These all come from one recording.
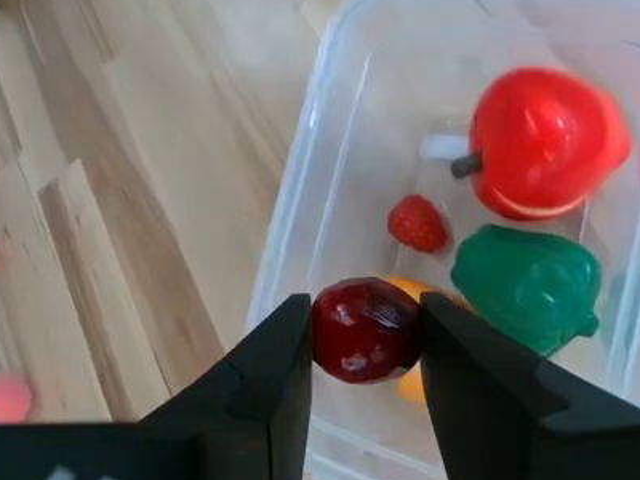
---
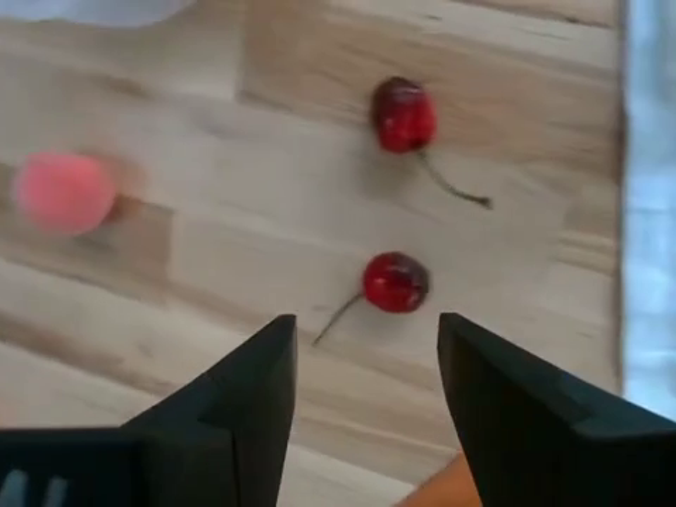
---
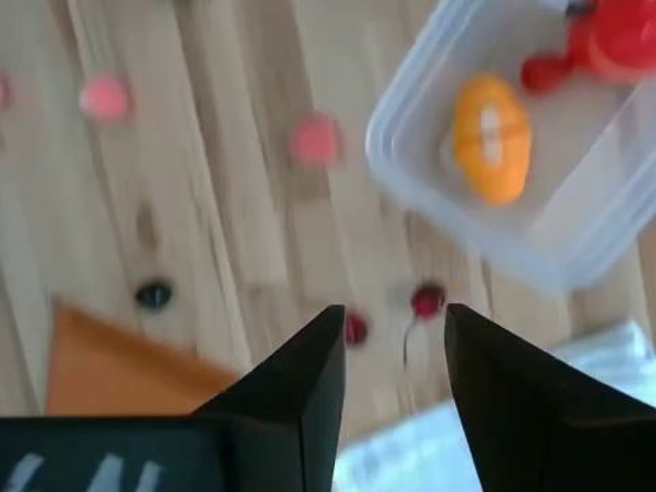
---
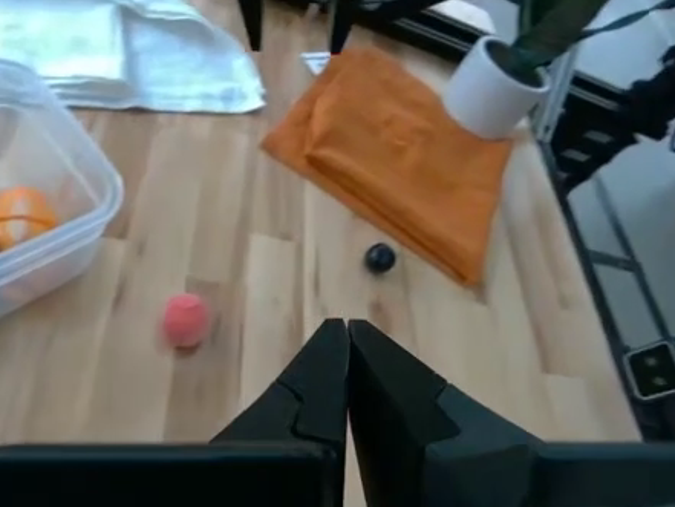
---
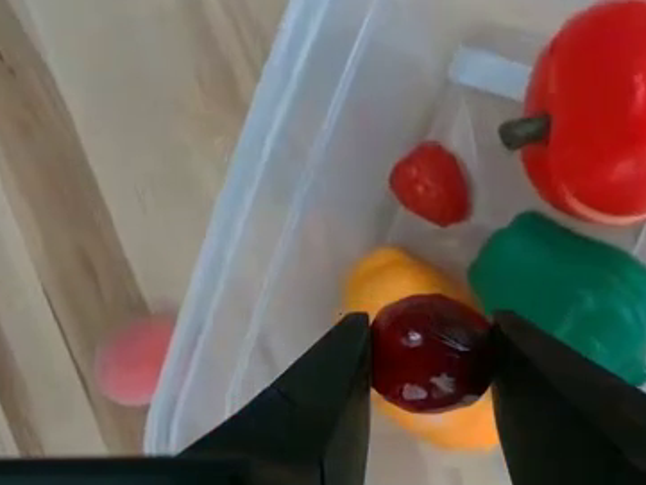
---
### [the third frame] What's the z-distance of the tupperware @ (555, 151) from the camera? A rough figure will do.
10 inches from the camera.

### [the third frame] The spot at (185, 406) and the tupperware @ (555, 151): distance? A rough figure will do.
Roughly 12 inches in a straight line.

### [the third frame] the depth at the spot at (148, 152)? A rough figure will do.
13 inches, roughly.

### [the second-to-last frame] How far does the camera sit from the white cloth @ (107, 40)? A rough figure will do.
Estimated at 16 inches.

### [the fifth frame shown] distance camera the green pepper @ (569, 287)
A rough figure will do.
I'd estimate 6 inches.

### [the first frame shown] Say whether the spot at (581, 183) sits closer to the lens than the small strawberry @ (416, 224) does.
Yes.

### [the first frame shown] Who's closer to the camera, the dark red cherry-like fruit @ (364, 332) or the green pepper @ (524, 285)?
The dark red cherry-like fruit is the nearer one.

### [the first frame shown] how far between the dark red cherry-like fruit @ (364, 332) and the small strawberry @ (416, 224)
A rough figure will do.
It's about 6 inches.

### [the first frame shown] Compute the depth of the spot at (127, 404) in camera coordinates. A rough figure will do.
About 12 inches.

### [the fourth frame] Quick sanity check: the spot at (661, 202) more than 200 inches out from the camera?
No.

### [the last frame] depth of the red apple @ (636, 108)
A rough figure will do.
It's 5 inches away.

